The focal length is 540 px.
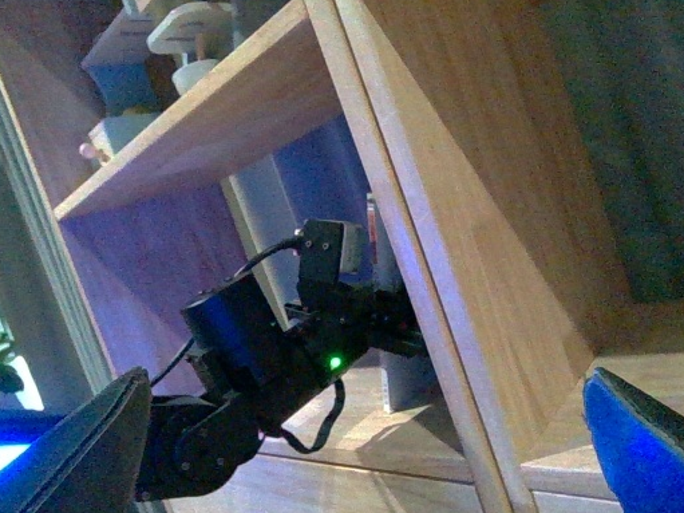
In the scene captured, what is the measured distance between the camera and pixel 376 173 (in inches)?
13.27

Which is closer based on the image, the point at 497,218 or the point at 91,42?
the point at 497,218

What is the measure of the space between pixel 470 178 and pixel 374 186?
71mm

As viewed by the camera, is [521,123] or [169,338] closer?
[521,123]

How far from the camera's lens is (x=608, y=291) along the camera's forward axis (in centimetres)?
50.9

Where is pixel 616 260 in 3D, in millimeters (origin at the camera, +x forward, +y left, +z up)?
(537, -272, -4)

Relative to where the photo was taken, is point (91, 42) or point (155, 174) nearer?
point (155, 174)

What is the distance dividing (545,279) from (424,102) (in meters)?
0.172

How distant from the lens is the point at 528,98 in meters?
0.459

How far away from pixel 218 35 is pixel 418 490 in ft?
1.527

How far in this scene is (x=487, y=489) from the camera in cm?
35.8

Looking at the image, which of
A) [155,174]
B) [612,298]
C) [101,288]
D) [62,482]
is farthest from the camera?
[101,288]

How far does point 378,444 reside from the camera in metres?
0.441

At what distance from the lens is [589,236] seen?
0.498 m

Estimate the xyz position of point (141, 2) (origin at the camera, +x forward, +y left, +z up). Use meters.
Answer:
(0.539, 0.206, 0.261)

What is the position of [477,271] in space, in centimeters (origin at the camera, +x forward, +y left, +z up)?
(35.0, -8.7, -1.0)

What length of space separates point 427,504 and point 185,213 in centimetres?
57.8

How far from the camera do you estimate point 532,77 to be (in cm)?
47.4

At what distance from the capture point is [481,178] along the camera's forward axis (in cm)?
37.5

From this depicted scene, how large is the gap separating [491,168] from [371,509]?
29.8 centimetres

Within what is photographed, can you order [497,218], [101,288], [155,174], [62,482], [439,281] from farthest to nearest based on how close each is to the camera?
1. [101,288]
2. [155,174]
3. [497,218]
4. [439,281]
5. [62,482]

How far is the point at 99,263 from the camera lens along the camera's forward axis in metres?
0.739

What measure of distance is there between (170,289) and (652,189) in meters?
0.660
